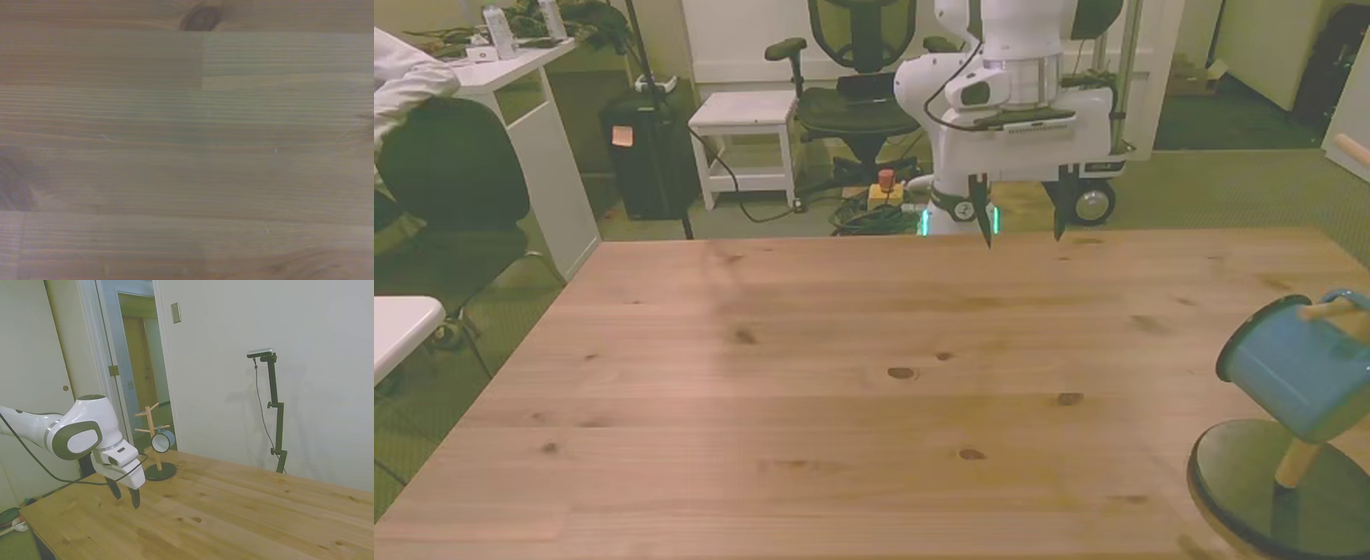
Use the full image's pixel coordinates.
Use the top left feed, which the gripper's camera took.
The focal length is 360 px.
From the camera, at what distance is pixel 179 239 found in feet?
0.809

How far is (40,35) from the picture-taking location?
0.909ft

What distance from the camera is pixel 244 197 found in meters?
0.249

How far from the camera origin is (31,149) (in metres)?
0.264

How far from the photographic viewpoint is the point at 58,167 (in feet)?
0.856

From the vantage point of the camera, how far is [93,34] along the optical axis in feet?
0.900

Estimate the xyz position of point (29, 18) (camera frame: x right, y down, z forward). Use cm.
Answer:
(-12.1, -9.6, 28.0)

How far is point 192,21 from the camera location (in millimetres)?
272

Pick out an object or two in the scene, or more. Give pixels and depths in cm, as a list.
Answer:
- dark knot (200, 17): 27.2 cm

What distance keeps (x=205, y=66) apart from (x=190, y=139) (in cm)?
5.6

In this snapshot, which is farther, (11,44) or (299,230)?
(11,44)

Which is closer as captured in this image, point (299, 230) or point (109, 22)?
point (299, 230)

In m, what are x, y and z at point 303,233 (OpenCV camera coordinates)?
(0.079, 0.061, 0.242)

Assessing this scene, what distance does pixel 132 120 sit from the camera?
264 mm

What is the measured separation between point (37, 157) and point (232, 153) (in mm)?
142

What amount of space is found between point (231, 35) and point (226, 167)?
0.099 m

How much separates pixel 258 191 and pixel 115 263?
0.110 m
